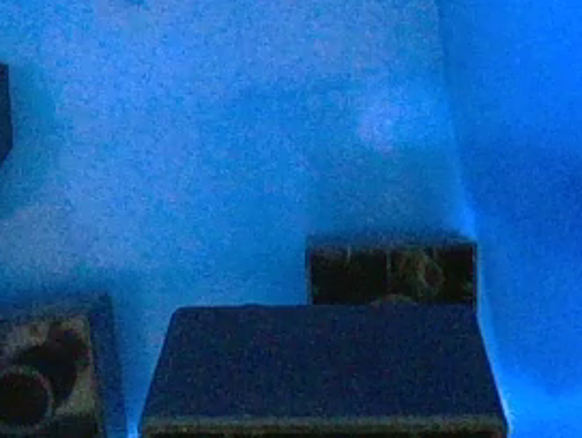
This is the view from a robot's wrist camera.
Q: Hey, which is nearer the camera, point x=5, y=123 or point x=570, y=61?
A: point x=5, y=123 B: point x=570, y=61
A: B
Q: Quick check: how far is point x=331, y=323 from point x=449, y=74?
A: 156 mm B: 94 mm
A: B
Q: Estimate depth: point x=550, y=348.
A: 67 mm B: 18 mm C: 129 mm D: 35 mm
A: C
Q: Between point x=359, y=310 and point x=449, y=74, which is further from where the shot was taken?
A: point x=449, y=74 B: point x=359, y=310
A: A
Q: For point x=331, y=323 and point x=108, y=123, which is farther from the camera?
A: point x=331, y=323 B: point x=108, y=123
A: B
